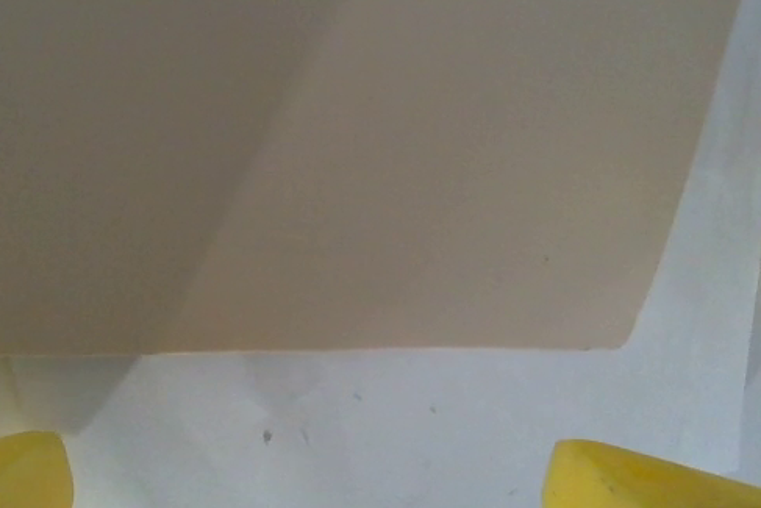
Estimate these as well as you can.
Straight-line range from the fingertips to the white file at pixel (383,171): 5.5 cm.
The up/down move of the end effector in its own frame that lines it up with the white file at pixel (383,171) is 3.4 cm up.
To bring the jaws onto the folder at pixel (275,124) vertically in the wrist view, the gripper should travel 4.5 cm up.
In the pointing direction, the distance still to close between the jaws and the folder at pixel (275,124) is 3.1 cm.
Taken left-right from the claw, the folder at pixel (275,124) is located 0.6 cm left.
